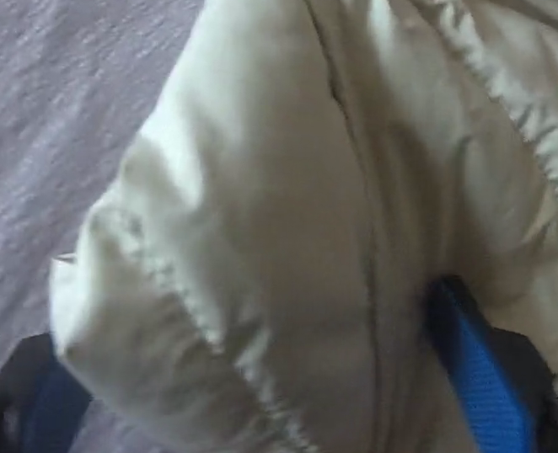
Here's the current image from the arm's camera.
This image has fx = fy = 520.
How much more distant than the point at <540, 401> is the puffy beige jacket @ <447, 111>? About 3.5 centimeters further away.
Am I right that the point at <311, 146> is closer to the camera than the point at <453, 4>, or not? yes
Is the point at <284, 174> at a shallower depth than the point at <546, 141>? yes
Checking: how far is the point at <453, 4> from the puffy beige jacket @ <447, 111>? 3.3 centimeters
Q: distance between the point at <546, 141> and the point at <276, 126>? Just about 8.3 centimeters.
